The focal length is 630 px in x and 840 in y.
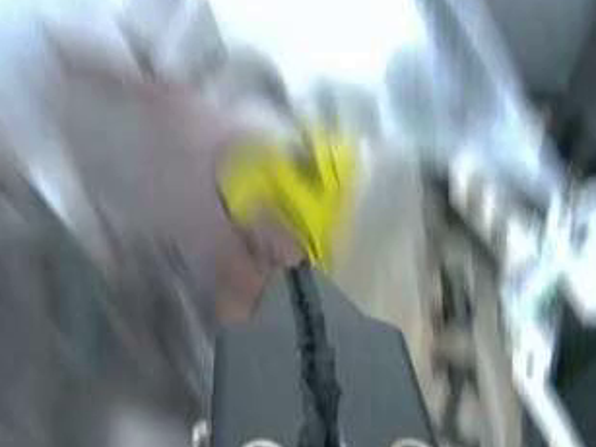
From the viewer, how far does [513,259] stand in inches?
7.33

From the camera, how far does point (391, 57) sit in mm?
188

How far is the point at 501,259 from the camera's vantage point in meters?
0.189

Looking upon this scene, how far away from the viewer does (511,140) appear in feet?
0.616

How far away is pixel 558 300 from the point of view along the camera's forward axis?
18.0 cm

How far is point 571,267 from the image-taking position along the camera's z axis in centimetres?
17.8

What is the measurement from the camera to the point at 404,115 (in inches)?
7.52

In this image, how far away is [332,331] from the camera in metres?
0.123
